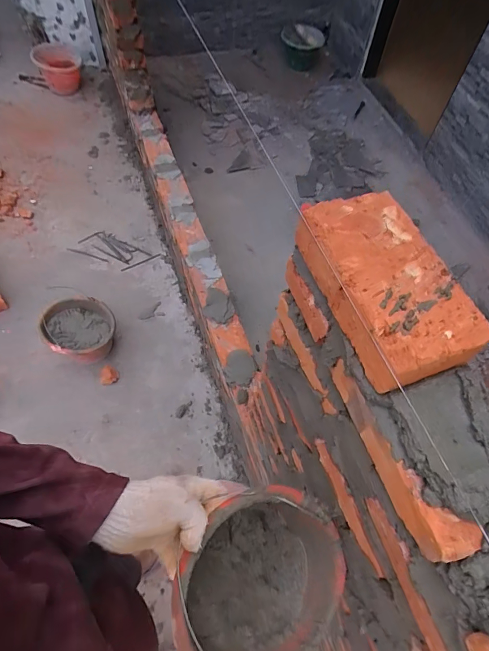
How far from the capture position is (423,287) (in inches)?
13.51

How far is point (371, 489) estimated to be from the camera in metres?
0.39

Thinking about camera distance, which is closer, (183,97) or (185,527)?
(185,527)

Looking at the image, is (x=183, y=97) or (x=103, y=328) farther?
(x=183, y=97)

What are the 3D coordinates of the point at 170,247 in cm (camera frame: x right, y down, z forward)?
(-33.2, -35.1, 178.5)

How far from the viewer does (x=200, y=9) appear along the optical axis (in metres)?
2.30

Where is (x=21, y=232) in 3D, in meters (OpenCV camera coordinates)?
(-0.964, -0.397, 1.737)

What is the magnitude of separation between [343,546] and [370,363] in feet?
0.99

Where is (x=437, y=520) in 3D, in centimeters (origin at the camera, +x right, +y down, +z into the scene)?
(15.8, 16.0, 30.1)

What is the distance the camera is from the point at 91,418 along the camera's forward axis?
1324mm

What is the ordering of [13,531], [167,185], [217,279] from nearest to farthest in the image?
1. [13,531]
2. [217,279]
3. [167,185]

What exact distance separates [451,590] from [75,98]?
259.2 centimetres

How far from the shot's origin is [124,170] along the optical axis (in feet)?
6.85

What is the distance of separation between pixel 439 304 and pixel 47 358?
4.839 feet

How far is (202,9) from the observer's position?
7.514 ft

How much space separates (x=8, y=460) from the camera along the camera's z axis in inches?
13.54

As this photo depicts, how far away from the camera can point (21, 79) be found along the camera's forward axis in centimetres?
226.4

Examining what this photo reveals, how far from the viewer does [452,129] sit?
6.224 ft

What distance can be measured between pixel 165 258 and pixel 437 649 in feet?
5.33

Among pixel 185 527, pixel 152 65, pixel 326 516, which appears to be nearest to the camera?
pixel 185 527

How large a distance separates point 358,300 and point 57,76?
2551 millimetres

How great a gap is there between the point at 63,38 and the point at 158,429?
2234 millimetres

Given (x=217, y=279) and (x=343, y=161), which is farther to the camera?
(x=343, y=161)
